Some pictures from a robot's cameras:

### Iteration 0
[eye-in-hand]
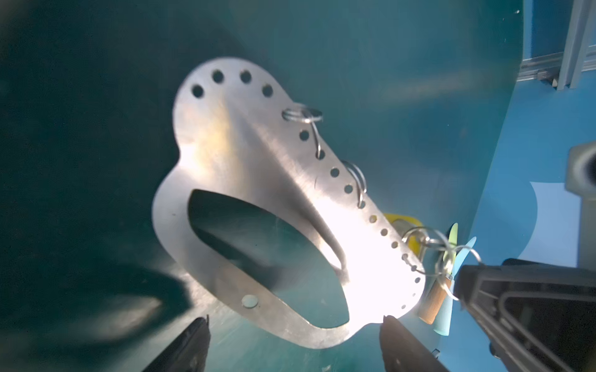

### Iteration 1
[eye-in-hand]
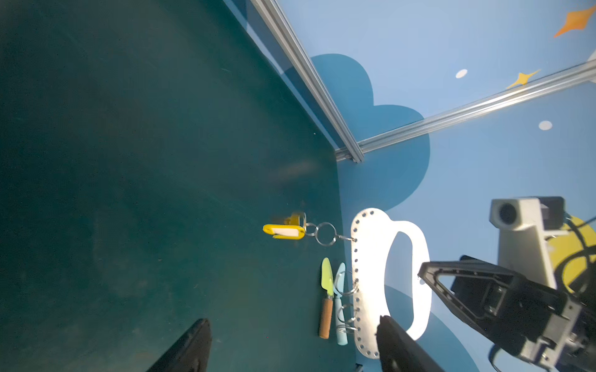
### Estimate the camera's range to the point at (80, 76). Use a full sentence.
The distance between the lens and the point at (80, 76) is 7.5 inches.

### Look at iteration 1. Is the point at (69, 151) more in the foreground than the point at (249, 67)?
Yep.

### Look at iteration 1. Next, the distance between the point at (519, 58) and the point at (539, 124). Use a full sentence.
The real-world distance between the point at (519, 58) and the point at (539, 124) is approximately 6.8 inches.

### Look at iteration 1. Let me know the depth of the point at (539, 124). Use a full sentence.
The distance between the camera and the point at (539, 124) comes out to 22.8 inches.

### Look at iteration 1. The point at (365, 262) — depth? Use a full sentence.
The point at (365, 262) is at a depth of 8.7 inches.

